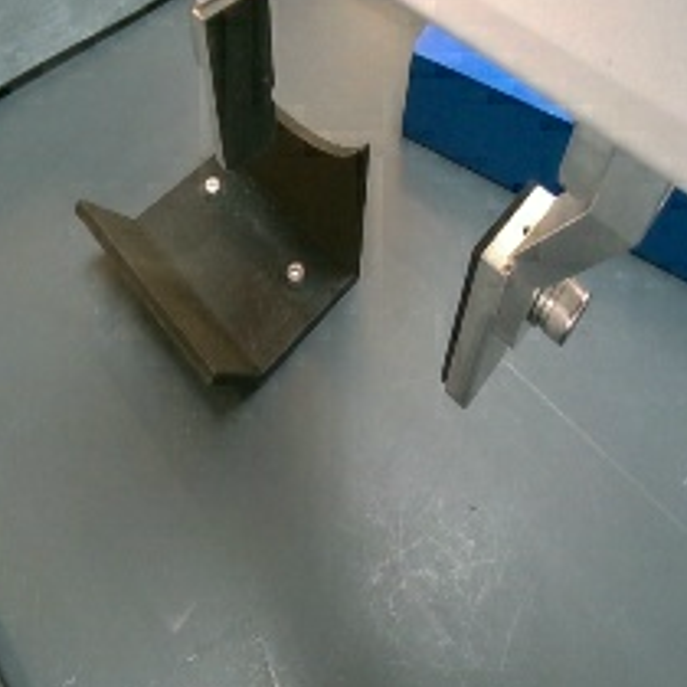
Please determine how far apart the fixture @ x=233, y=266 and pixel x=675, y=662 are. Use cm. Around 25.7cm.
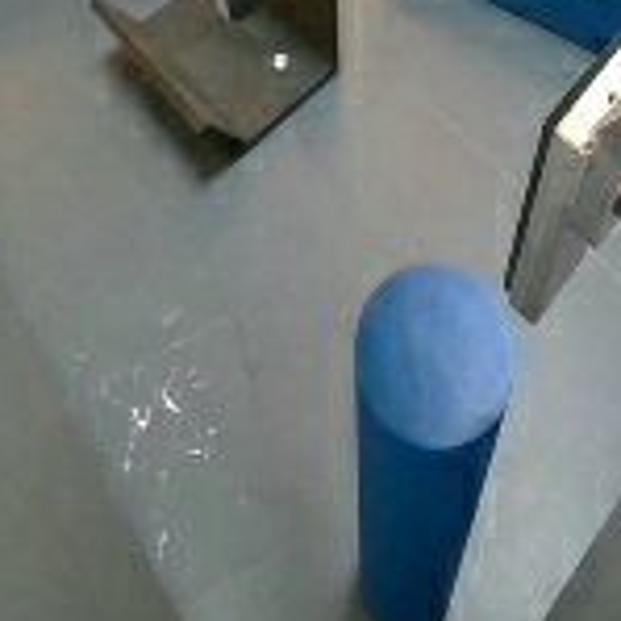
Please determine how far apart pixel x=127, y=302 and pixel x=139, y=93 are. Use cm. Around 12.3cm.
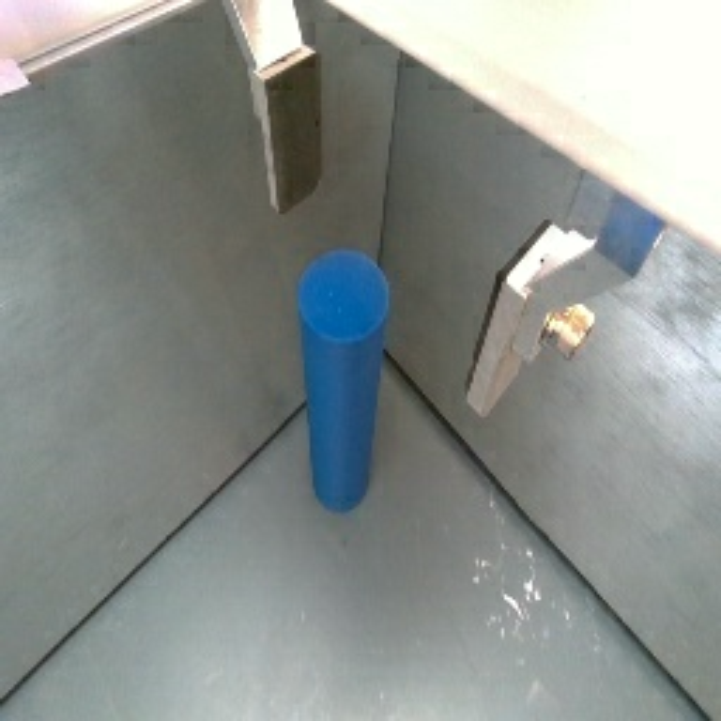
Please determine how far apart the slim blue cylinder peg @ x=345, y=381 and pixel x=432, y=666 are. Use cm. Around 15.6cm.
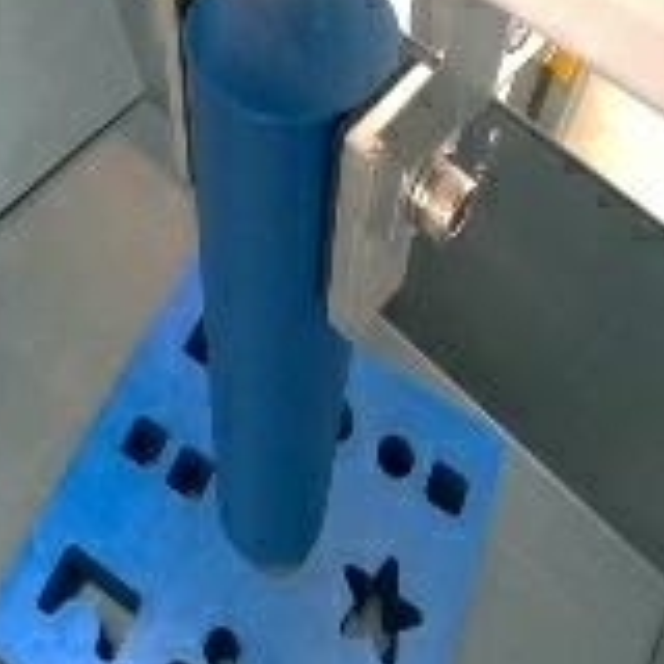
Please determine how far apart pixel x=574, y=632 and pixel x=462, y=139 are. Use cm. Around 24.4cm.
